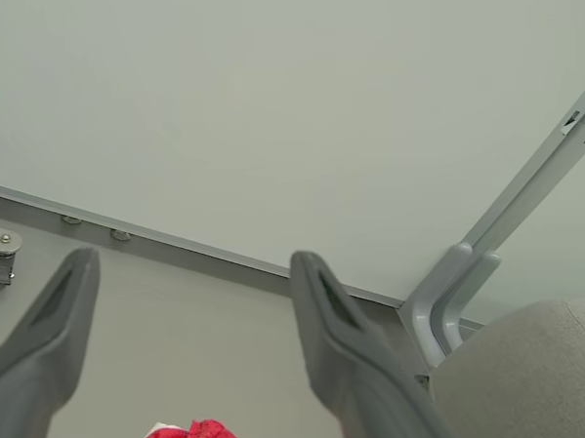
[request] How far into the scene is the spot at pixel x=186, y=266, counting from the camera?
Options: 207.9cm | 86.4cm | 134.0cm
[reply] 86.4cm
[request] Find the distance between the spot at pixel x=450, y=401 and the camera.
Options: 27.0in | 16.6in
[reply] 27.0in
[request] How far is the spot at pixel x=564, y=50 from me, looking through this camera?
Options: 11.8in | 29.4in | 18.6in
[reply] 29.4in
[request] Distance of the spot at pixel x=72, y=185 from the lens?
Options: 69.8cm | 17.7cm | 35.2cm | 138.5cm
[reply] 69.8cm
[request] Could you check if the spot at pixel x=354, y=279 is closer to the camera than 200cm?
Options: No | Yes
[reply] Yes
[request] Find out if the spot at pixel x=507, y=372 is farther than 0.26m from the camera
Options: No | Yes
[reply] Yes
